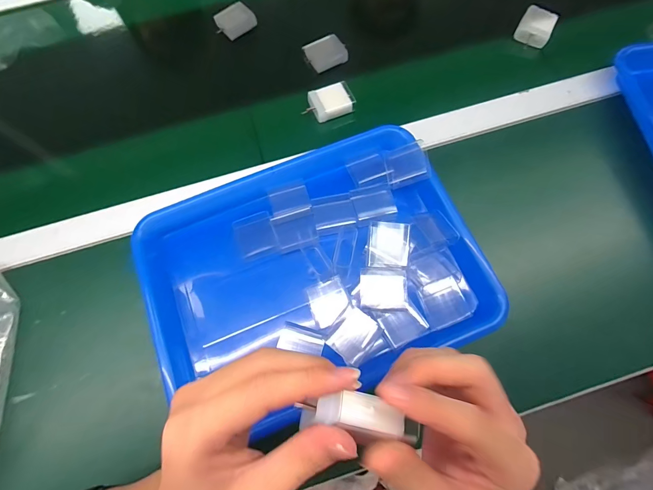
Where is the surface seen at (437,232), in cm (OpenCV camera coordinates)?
(12.1, -1.3, 33.9)

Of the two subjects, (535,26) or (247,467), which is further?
(535,26)

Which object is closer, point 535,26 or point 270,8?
point 535,26

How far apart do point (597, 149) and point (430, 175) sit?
266 mm

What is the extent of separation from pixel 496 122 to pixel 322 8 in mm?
834

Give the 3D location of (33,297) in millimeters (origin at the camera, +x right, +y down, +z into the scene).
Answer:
(-316, 56, 335)

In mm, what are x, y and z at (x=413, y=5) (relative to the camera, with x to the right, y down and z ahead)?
(246, -679, 881)

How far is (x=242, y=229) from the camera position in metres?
0.344

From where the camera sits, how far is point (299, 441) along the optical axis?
0.154 m

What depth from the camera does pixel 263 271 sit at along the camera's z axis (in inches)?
13.42

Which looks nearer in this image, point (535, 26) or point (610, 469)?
point (535, 26)

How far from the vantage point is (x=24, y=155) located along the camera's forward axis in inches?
37.24

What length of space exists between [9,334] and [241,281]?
243 millimetres

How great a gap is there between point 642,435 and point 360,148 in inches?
43.55

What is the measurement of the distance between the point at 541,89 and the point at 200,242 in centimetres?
46.4

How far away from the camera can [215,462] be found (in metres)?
0.147

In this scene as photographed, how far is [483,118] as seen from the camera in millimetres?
390

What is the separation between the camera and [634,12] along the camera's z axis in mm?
444

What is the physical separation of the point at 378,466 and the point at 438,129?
363 millimetres

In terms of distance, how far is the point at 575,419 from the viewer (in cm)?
87.4

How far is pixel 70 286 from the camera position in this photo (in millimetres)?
347

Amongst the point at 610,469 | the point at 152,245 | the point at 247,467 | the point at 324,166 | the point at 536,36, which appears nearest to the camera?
the point at 247,467

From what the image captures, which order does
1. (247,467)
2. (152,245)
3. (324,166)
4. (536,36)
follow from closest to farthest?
1. (247,467)
2. (152,245)
3. (324,166)
4. (536,36)
